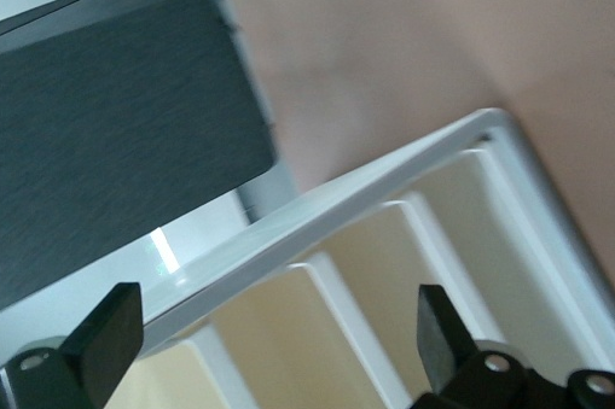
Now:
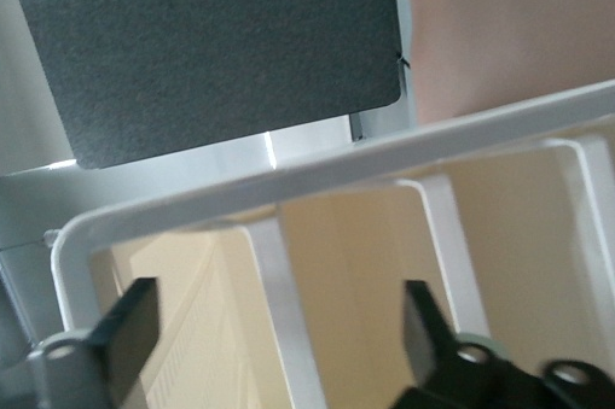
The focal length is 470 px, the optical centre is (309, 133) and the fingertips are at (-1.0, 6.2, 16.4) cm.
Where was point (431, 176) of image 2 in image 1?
[314, 255]
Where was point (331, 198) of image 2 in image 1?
[245, 293]
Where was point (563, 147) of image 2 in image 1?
[395, 205]
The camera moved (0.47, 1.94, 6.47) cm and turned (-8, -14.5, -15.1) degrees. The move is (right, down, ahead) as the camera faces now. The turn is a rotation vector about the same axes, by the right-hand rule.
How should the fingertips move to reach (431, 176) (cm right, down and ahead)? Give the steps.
Match in image 1: (314, 255)
Lens distortion: small
Corrected for the turn = (314, 255) rotated by (8, 14.5, 15.1) degrees = (409, 203)
Disparity in y = 203 - 176 = 27 px
Pixels from centre = 203 - 133 = 70 px
Depth = (focal length * move down - pixels from centre * move ahead) / disparity = (470 * 1.94 - 70 * 6.47) / 27 = (911.8 - 452.9) / 27 = 458.9 / 27 = 17.0 cm
Right of the camera = (x - centre x) * depth / focal length = (431 - 309) * 17.0 / 470 = 4.4 cm
Down from the camera = (y - centre y) * depth / focal length = (176 - 133) * 17.0 / 470 = 1.6 cm
From the fingertips = (right, down, depth) - fingertips = (4.4, 1.6, 17.0) - (-1.0, 6.2, 16.4) = (5.4, -4.6, 0.6) cm
Between the fingers? no
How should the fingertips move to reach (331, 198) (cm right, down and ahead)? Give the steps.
Match in image 1: (245, 293)
Lens distortion: small, but the parallax is too slight for a reliable depth
Depth by eye: about 20.4 cm
Right of the camera = (x - centre x) * depth / focal length = (331 - 309) * 20.4 / 470 = 1.0 cm
Down from the camera = (y - centre y) * depth / focal length = (198 - 133) * 20.4 / 470 = 2.8 cm
From the fingertips = (right, down, depth) - fingertips = (1.0, 2.8, 20.4) - (-1.0, 6.2, 16.4) = (2.0, -3.4, 4.0) cm
Between the fingers? no
